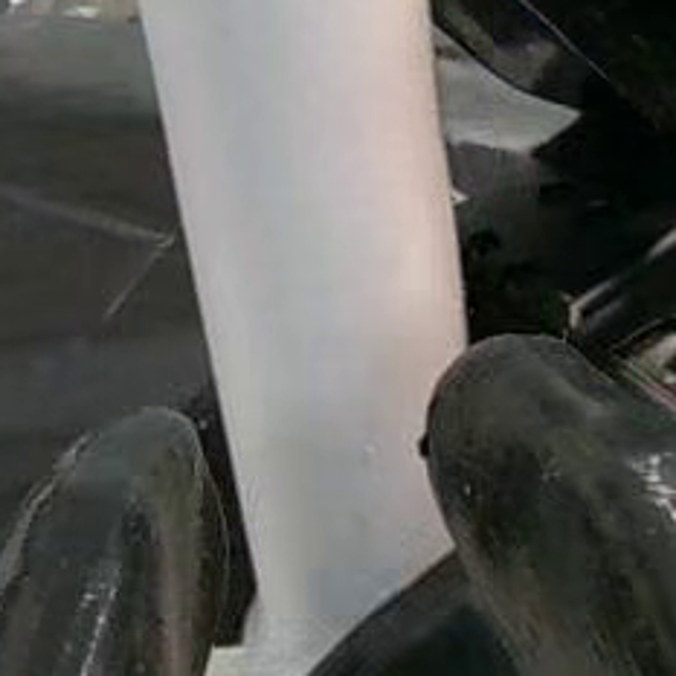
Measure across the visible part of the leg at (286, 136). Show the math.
True span ≈ 3.3 cm
Opposite edges: (170, 150), (438, 119)
Span in pixels = sqrt((438 - 170)^2 + (150 - 119)^2) = 270 px
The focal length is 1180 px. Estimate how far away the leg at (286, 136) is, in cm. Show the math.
Depth = focal length * true span / span in pixels = 1180 * 3.3 / 270 = 14.4 cm
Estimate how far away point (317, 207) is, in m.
0.139
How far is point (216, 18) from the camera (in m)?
0.132
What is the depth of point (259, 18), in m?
0.130
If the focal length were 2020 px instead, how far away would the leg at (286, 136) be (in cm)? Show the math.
Depth = focal length * true span / span in pixels = 2020 * 3.3 / 270 = 24.7 cm
